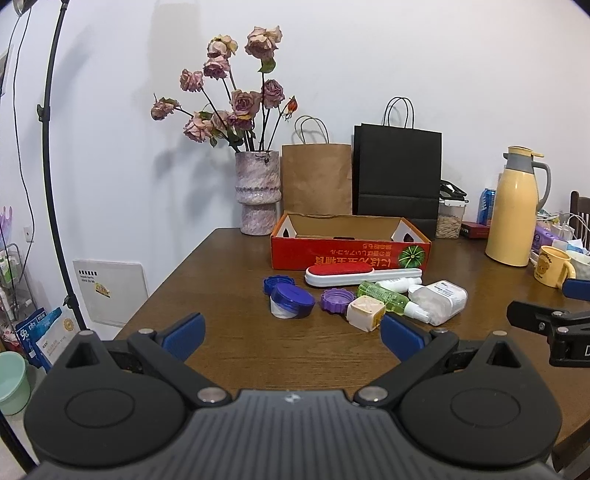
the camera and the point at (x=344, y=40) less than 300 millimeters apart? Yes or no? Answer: no
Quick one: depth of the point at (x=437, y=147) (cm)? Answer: 68.8 centimeters
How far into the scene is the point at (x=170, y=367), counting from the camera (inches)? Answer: 2.7 inches
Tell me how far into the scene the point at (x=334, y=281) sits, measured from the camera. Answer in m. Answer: 0.485 meters
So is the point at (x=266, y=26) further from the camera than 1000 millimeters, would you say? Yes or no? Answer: no
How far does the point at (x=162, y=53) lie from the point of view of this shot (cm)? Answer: 70.8 centimeters
